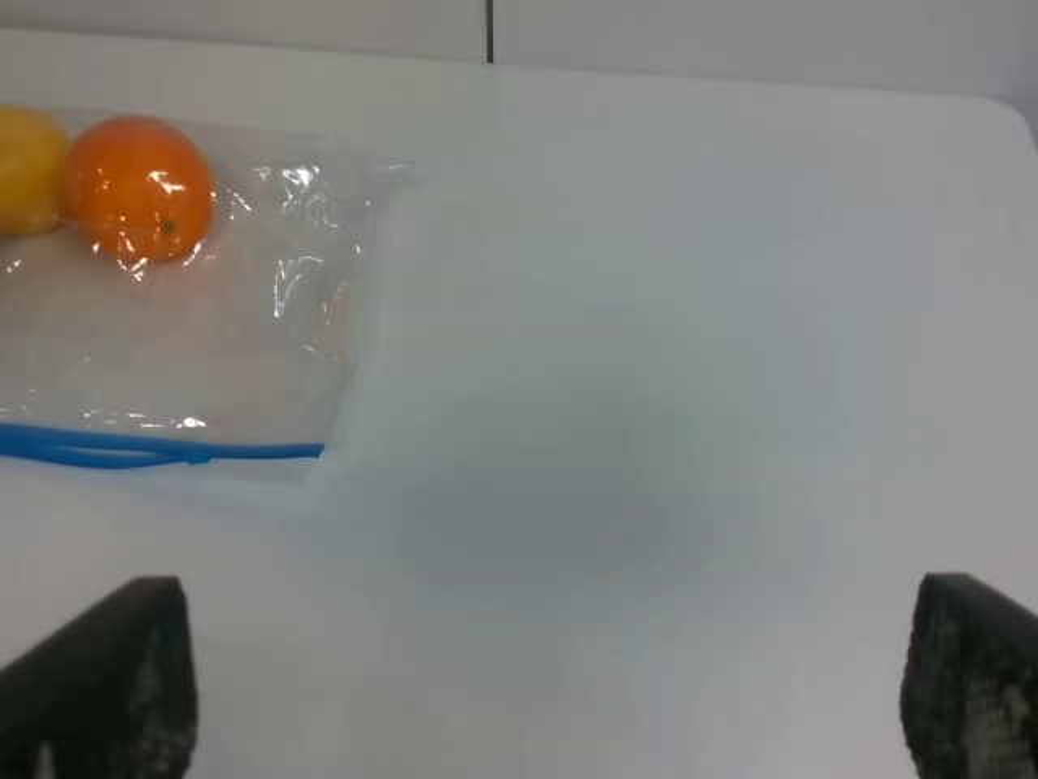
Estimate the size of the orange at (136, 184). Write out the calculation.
Physical size ≈ 7.5 cm
Opposite edges: (125, 115), (148, 261)
Apparent size = √((148 - 125)² + (261 - 115)²) = 148 px
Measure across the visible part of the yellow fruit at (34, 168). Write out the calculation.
Physical size ≈ 6.6 cm
Opposite edges: (34, 111), (34, 232)
Apparent size = 232 - 111 = 121 px
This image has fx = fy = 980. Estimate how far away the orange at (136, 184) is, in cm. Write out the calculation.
Distance from the camera = focal length · physical size / apparent size = 980 · 7.5 / 148 = 49.7 cm
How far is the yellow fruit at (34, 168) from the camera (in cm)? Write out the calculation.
Distance from the camera = focal length · physical size / apparent size = 980 · 6.6 / 121 = 53.5 cm
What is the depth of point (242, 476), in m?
0.471
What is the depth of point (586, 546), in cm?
44.4
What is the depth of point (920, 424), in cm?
48.9
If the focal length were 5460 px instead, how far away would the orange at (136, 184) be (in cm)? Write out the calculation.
Distance from the camera = focal length · physical size / apparent size = 5460 · 7.5 / 148 = 276.7 cm
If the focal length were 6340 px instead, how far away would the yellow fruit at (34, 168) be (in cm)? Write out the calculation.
Distance from the camera = focal length · physical size / apparent size = 6340 · 6.6 / 121 = 345.8 cm
